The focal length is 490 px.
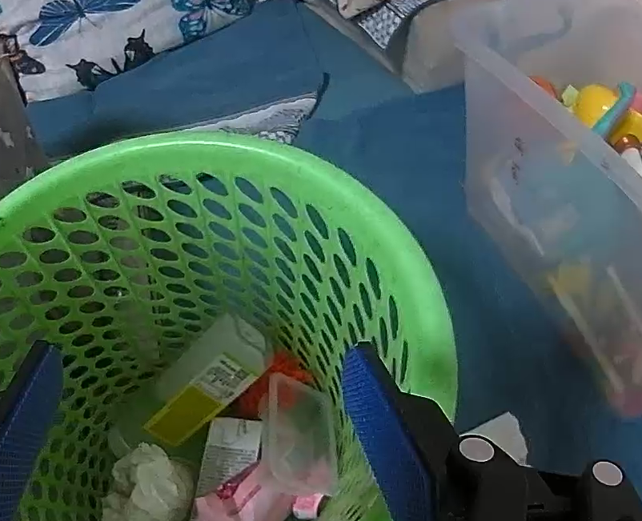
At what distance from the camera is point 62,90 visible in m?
0.949

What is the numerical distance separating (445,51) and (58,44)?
81.4cm

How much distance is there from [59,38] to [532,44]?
946 mm

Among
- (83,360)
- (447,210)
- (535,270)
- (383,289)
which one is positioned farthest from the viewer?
(447,210)

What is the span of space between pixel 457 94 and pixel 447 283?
38.3 cm

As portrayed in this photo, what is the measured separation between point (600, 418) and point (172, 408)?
41.5 cm

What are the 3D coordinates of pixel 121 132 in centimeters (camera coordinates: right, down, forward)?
(-36.1, -23.6, 83.1)

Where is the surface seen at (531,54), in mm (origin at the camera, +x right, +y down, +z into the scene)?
(274, -241, 537)

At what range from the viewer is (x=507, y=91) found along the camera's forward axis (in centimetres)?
42.6

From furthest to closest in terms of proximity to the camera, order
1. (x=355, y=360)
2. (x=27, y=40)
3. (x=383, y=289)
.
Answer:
(x=27, y=40) > (x=383, y=289) > (x=355, y=360)

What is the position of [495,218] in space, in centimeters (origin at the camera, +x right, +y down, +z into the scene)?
(20.8, -4.4, 55.4)

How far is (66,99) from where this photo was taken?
3.109 ft

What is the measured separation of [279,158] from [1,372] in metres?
0.211

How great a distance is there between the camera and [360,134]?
0.731 meters

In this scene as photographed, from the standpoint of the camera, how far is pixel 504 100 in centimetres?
43.7

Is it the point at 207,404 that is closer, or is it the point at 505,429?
the point at 207,404

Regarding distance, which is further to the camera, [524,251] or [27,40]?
[27,40]

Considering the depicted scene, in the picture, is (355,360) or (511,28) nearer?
(355,360)

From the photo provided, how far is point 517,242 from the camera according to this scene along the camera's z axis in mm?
526

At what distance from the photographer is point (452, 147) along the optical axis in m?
0.696

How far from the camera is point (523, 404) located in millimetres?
454

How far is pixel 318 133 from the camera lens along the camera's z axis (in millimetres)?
743

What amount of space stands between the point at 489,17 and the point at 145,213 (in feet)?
1.460
